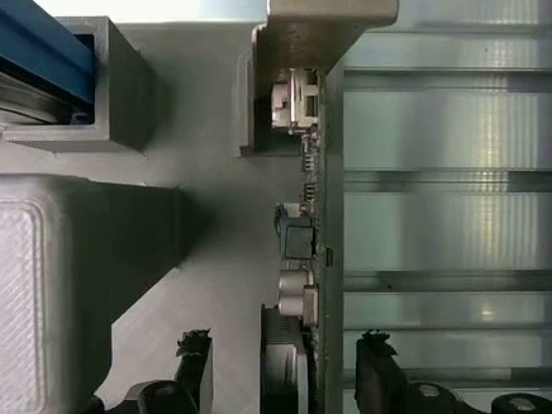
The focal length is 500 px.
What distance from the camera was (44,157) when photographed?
0.19 m

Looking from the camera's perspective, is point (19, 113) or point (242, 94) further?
point (242, 94)

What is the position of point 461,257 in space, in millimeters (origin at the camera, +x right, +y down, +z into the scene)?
(73, 20, 200)

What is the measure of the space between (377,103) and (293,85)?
9.2 cm

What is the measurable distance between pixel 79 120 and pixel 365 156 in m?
0.11

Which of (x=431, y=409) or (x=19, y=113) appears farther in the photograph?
(x=19, y=113)

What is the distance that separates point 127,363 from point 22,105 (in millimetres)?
110

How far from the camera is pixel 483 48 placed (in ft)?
0.65

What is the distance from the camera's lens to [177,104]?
0.19m

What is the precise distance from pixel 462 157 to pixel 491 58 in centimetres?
4.0

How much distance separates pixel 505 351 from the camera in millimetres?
202

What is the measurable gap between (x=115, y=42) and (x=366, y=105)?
0.317 ft

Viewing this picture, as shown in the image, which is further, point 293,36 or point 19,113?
point 19,113

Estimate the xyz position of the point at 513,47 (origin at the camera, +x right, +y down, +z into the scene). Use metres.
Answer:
(0.093, -0.063, 0.197)

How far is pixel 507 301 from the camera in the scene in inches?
7.92

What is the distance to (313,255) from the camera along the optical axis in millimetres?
116

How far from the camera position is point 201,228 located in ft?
0.63

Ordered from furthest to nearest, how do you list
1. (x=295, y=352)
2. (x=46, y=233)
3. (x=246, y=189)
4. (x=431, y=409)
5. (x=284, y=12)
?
(x=246, y=189)
(x=295, y=352)
(x=431, y=409)
(x=284, y=12)
(x=46, y=233)

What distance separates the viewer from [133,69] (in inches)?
6.77

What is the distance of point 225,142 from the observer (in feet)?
0.63

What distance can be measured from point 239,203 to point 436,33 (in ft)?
0.33

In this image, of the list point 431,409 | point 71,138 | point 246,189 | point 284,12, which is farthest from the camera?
point 246,189

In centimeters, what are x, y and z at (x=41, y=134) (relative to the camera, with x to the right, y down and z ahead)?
(-7.2, -2.2, 15.0)
